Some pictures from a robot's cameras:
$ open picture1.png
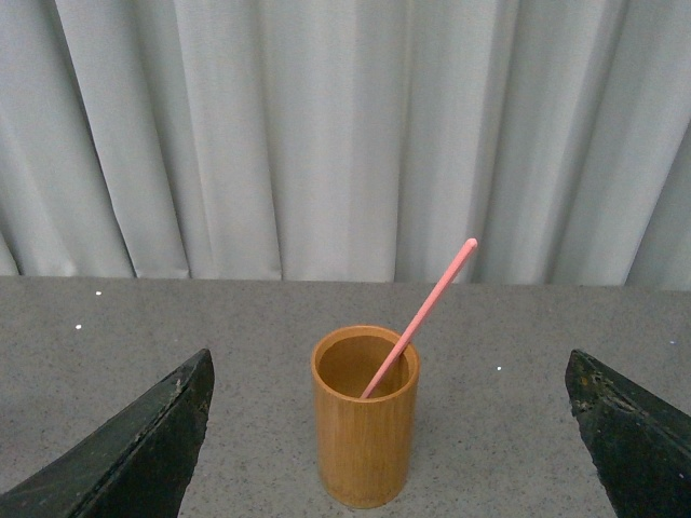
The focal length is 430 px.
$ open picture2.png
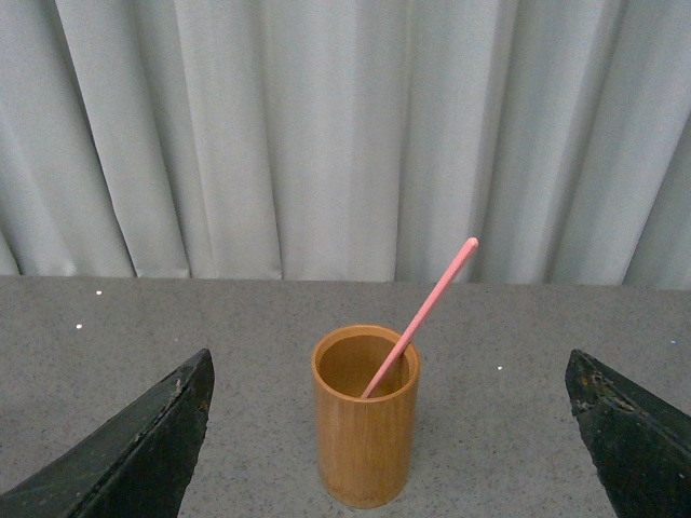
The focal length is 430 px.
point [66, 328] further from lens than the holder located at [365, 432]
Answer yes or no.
yes

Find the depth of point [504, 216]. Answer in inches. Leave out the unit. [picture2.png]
25.3

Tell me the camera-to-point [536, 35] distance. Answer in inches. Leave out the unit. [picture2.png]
20.5

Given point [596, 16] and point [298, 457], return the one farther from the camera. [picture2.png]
point [596, 16]

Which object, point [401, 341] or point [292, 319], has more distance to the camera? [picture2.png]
point [292, 319]

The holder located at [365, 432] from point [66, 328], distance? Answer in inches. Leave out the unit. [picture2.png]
17.6

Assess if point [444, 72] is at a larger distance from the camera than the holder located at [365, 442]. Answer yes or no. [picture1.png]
yes

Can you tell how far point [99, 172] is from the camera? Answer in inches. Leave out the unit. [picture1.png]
22.6

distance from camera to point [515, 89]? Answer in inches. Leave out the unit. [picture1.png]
21.9

